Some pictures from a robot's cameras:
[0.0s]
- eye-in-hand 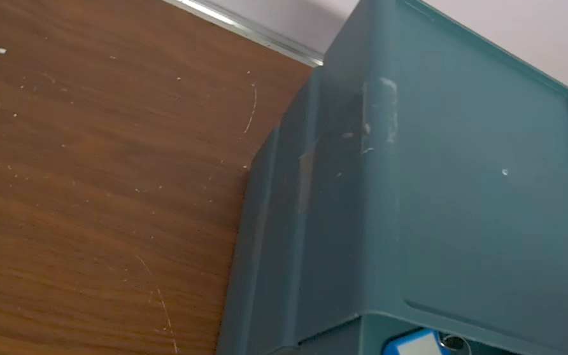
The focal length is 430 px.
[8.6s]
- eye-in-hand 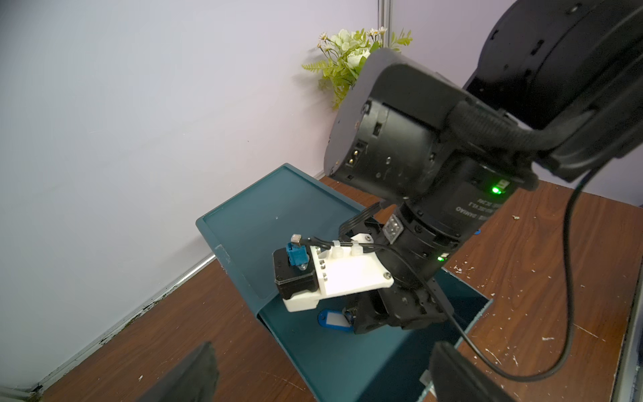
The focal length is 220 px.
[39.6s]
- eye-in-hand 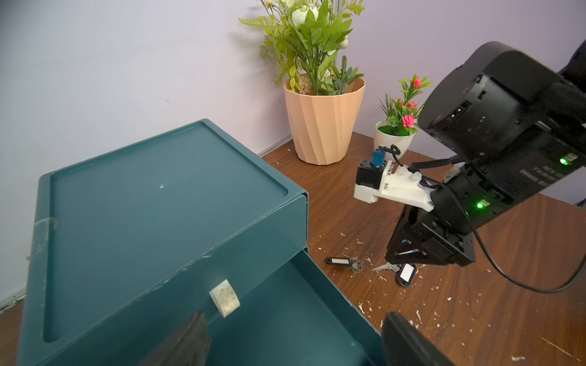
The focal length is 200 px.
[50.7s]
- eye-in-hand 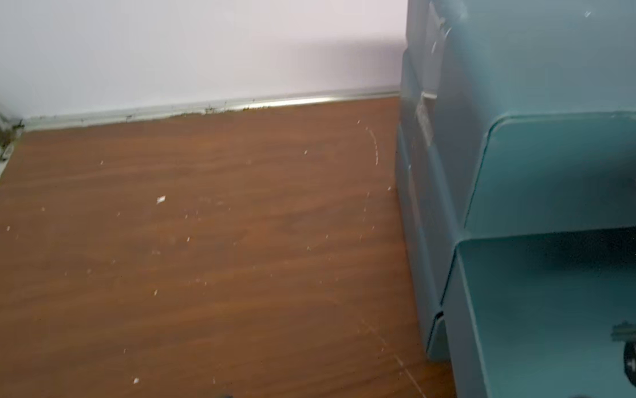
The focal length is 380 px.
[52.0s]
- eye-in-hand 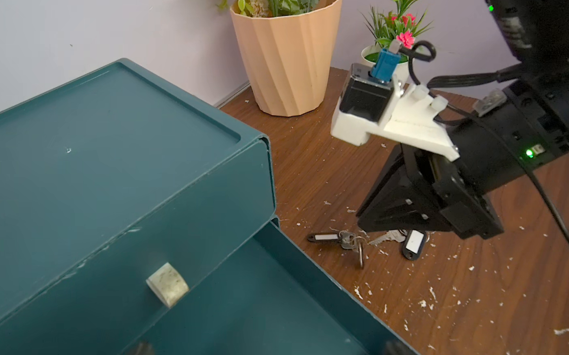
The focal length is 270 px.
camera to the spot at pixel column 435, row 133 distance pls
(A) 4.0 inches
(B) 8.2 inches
B
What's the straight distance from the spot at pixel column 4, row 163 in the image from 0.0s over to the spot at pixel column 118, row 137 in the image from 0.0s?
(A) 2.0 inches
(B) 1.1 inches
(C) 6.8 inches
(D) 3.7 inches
D
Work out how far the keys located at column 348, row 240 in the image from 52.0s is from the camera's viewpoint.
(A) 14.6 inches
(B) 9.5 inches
A
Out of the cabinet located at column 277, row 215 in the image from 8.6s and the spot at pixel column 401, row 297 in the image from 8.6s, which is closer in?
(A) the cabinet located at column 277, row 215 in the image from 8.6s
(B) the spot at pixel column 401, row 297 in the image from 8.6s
B
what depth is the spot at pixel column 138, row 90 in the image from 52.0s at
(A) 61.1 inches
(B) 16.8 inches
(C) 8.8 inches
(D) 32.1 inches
C
